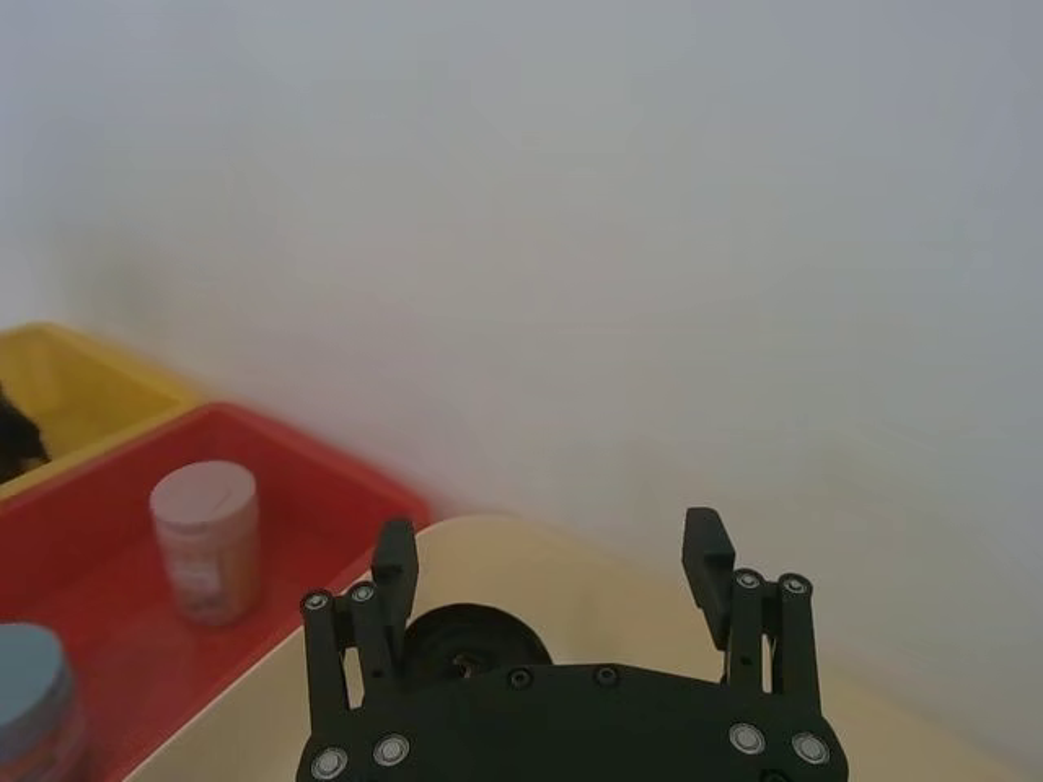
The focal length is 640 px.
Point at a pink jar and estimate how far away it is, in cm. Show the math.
Position in the image: (204, 504)
Endpoints: (200, 463), (213, 623)
Size in pixels = √((213 - 200)² + (623 - 463)²) = 161 px
True size ≈ 8.7 cm
Distance = focal length × true size / size in pixels = 640 × 8.7 / 161 = 34.6 cm
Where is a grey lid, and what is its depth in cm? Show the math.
Position in the image: (35, 672)
Endpoints: (35, 626), (35, 743)
Size in pixels = 743 - 626 = 117 px
True size ≈ 4.1 cm
Distance = focal length × true size / size in pixels = 640 × 4.1 / 117 = 22.4 cm
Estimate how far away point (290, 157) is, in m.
0.335
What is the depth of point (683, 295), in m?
0.274
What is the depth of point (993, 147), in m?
0.205
